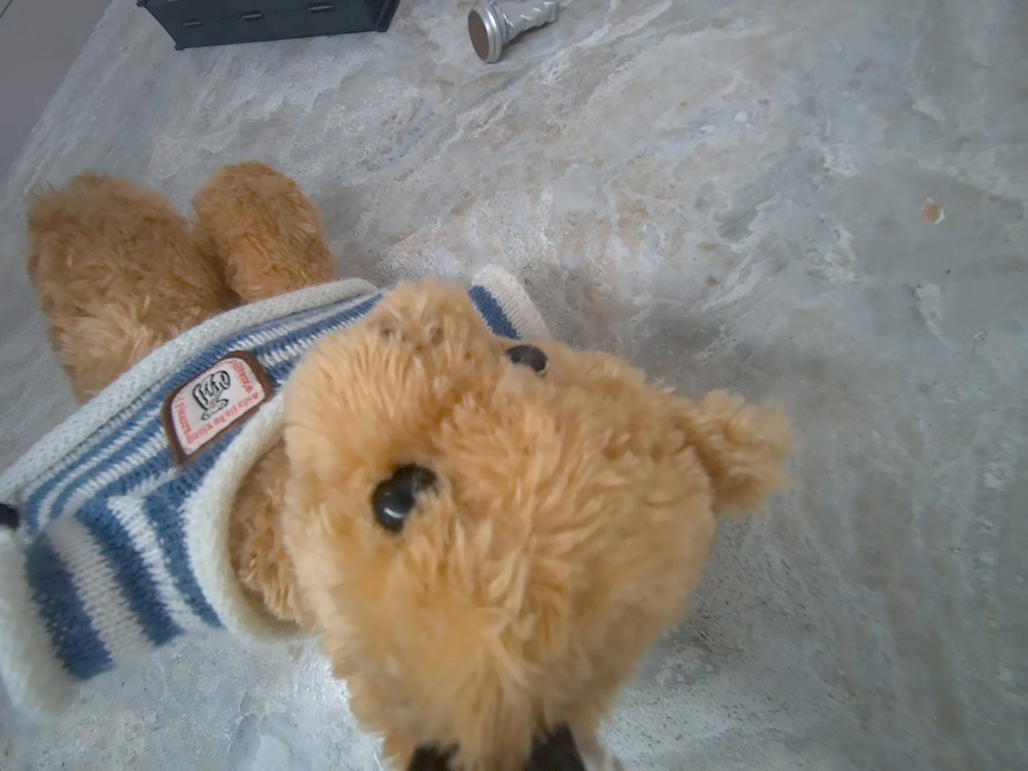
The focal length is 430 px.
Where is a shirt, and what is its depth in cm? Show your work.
Location: (110, 534)
Opposite edges: (151, 353), (234, 632)
Span in pixels = √((234 - 151)² + (632 - 353)²) = 291 px
Actual span ≈ 9.3 cm
Depth = focal length · actual span / span in pixels = 430 · 9.3 / 291 = 13.7 cm
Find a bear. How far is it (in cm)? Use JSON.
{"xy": [491, 507], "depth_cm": 7.2}
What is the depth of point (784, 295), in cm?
19.3
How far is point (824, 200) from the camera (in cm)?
19.9
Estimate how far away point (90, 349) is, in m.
0.171
